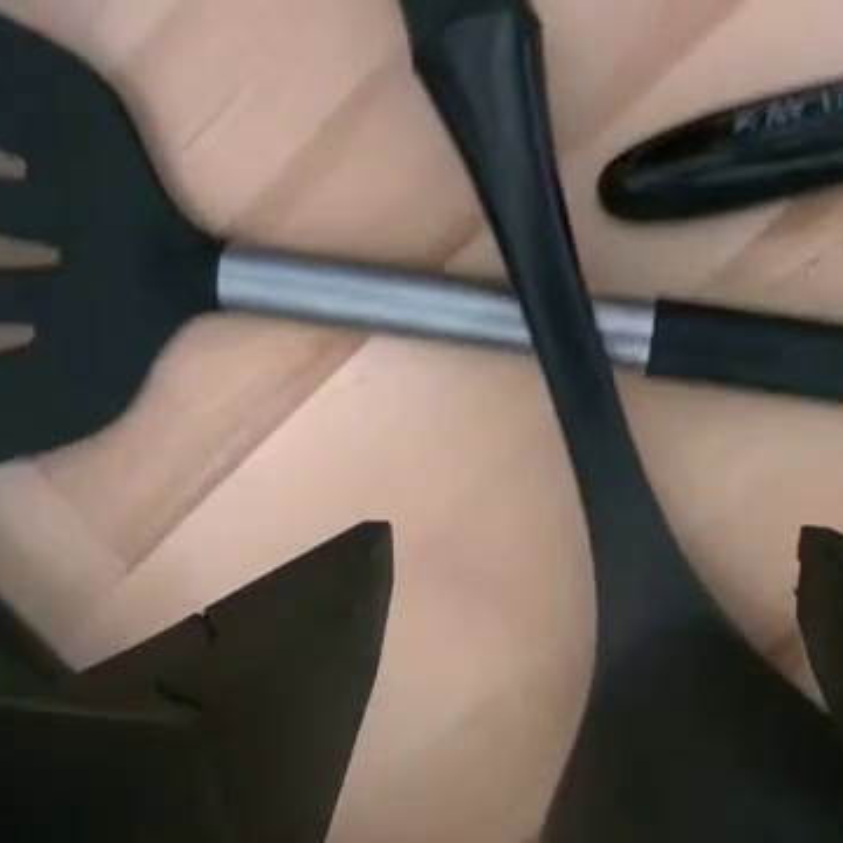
jaw alignment to the spatula seen at (106, 258):
Left by 0.12 m and up by 0.03 m
distance, fingertips to the black handle seen at (586, 469):
0.07 m
